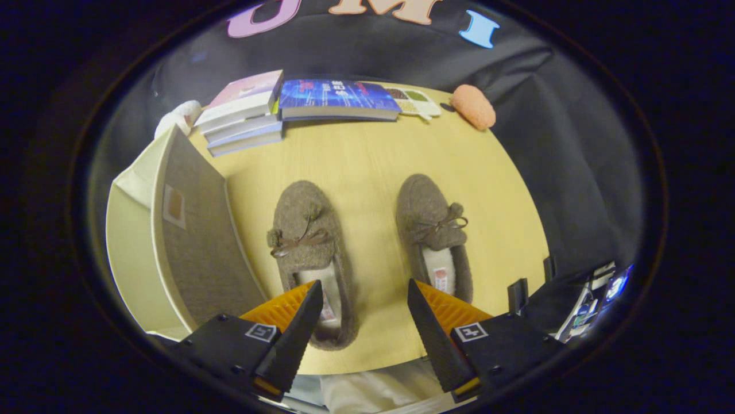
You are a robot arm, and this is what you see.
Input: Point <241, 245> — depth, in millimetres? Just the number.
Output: 215
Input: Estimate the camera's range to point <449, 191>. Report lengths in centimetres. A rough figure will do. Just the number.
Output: 33
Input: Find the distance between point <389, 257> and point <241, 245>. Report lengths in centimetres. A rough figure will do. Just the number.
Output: 21
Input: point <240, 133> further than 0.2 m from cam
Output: Yes
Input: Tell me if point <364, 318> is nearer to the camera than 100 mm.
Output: No
